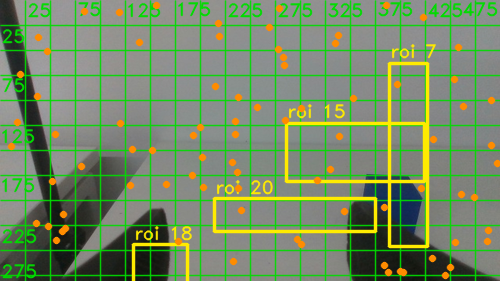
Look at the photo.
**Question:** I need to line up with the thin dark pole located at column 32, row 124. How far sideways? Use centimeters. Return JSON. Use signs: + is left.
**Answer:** {"left_cm": 27.0}

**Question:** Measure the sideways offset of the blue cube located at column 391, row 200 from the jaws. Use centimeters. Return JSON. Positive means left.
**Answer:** {"left_cm": -15.0}

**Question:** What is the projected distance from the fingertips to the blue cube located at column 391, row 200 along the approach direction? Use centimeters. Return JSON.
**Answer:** {"result_cm": 23.5}

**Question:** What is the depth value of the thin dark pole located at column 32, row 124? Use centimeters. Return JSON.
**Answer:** {"result_cm": 43.5}

